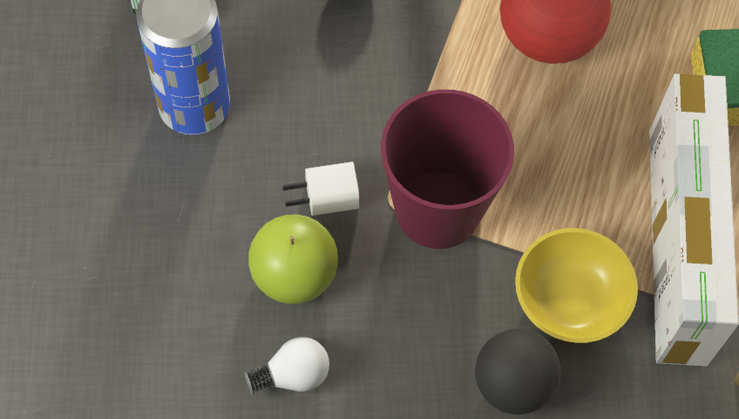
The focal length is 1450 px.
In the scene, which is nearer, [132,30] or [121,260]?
[121,260]

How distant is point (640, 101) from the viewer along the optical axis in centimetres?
108.2

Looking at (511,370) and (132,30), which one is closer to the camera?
(511,370)

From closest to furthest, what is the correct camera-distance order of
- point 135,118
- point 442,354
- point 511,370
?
point 511,370
point 442,354
point 135,118

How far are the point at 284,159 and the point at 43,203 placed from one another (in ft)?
0.58

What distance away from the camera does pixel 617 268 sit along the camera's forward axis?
3.311 feet

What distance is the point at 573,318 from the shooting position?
1.01 meters

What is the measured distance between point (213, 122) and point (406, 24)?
0.17 meters

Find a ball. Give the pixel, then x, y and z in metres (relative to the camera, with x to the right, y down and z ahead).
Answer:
[518,371], at (0.096, 0.104, 0.939)

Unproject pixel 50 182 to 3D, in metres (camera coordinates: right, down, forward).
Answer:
(-0.230, -0.020, 1.047)

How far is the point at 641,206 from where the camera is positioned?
104.7 cm

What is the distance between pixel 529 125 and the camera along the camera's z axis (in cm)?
107.2

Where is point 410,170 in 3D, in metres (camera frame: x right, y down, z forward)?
(0.029, -0.028, 1.033)

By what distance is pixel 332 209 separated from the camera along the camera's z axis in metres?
1.03

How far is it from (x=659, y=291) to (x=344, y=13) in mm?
319

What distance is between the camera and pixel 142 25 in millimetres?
949

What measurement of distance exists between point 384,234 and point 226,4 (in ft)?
0.73

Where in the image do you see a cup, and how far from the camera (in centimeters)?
(444, 164), 104.1 centimeters

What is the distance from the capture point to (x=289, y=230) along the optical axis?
0.98 m
